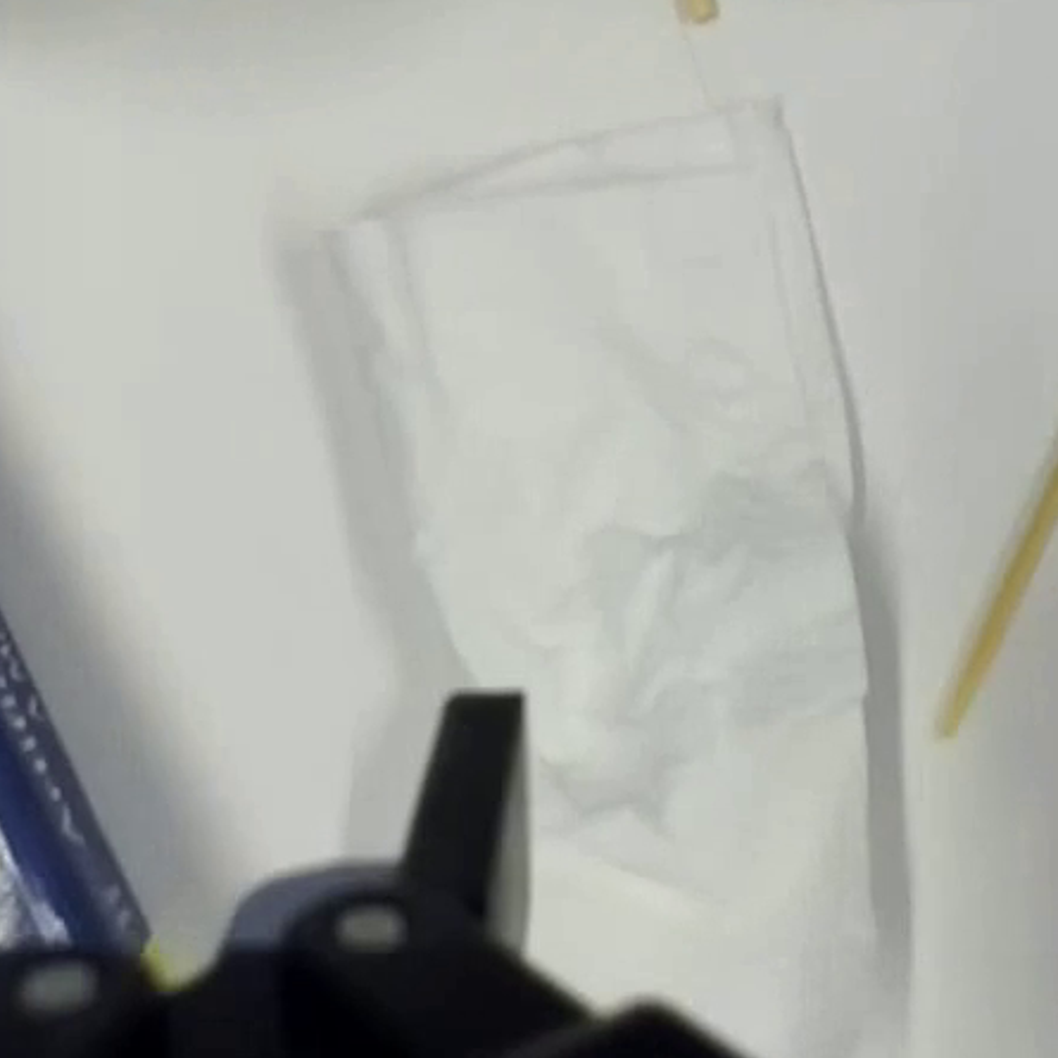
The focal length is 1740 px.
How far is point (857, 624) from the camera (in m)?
0.39
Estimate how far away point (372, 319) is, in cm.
37.5
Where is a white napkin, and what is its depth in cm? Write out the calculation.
Location: (595, 331)
Endpoints: (459, 675), (851, 568)
Span in pixels = sqrt((851 - 459)^2 + (675 - 568)^2) = 406 px
Real span ≈ 9.1 cm
Distance = focal length * real span / span in pixels = 1740 * 9.1 / 406 = 39.0 cm
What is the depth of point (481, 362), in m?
0.38
